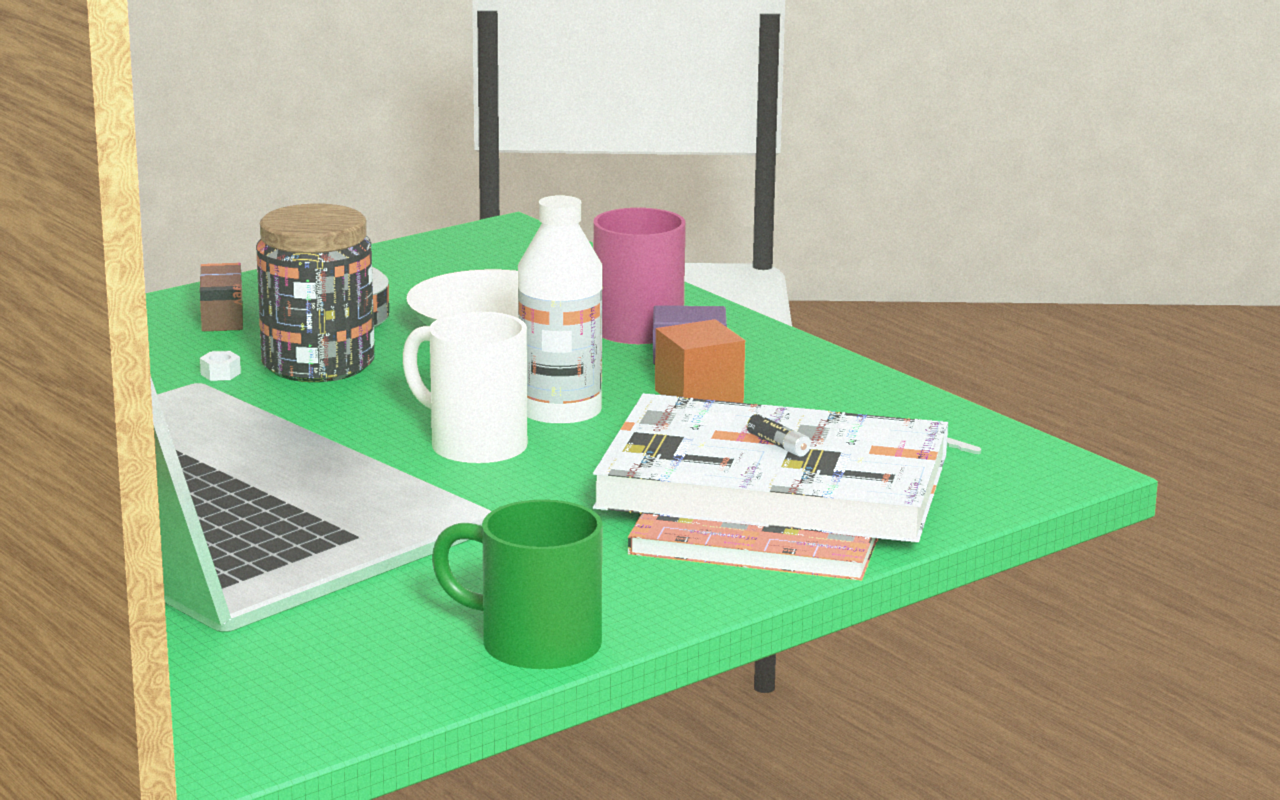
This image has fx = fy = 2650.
Pick the farther one: the block near (700, 362) or the mug near (533, 581). Reply in plain English. the block
Which is farther away in this picture, the box near (221, 297) or point (663, 663)? Reply in plain English. I think the box near (221, 297).
What distance separates the jar near (315, 292) from the camera? Reply in plain English. Roughly 1.95 meters from the viewpoint.
I want to know how far point (671, 354) is from point (939, 226). Reply in plain English. Roughly 3.02 meters.
Need the camera-distance difference: point (939, 226) minus point (431, 489). Reply in plain English. Approximately 3.13 meters.
what is distance of point (358, 531) to the camera
Reply in plain English. Around 1.70 meters.
Let me know whether point (671, 354) is farther from the camera than 1 meter. Yes.
distance from camera to point (238, 485)? Reply in plain English. The depth is 1.77 meters.
